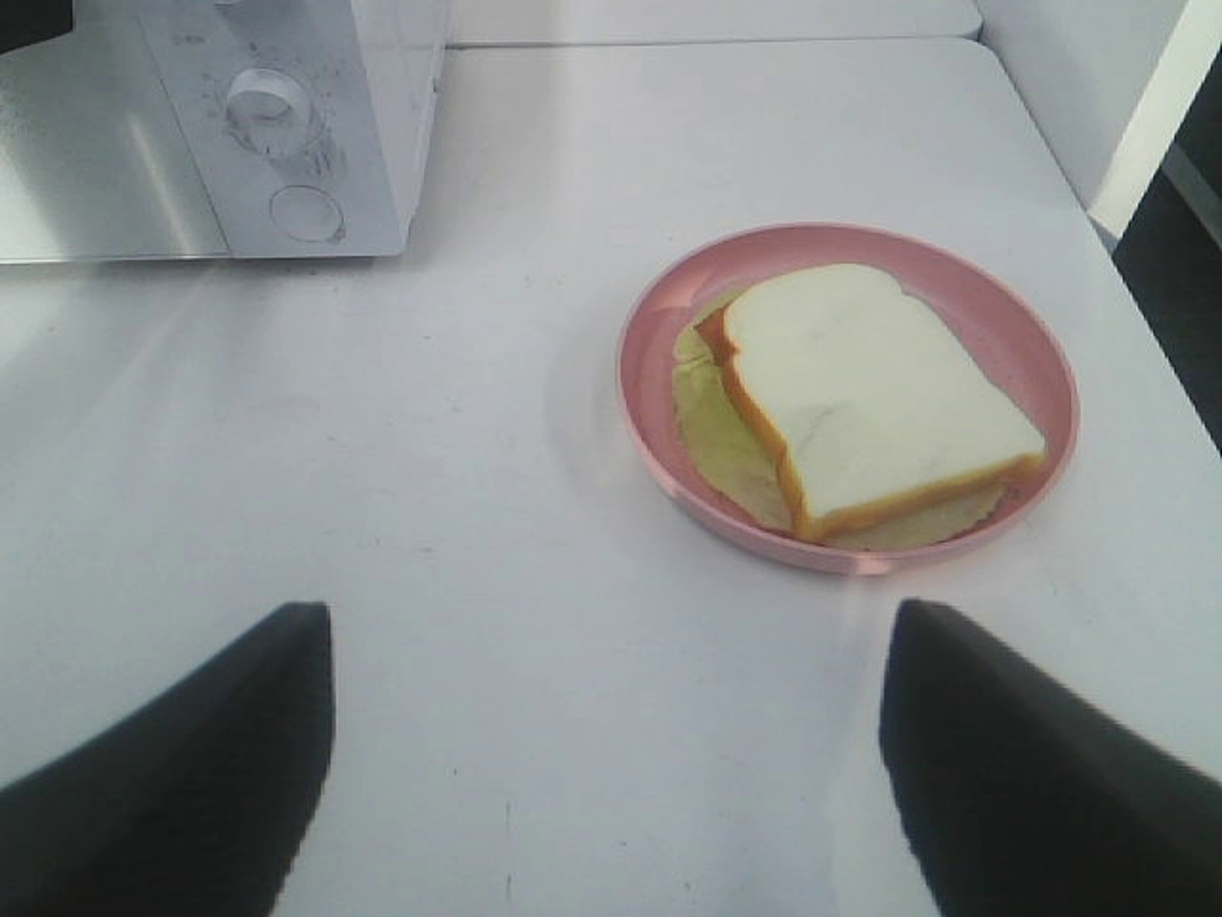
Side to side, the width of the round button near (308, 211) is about 36 mm.
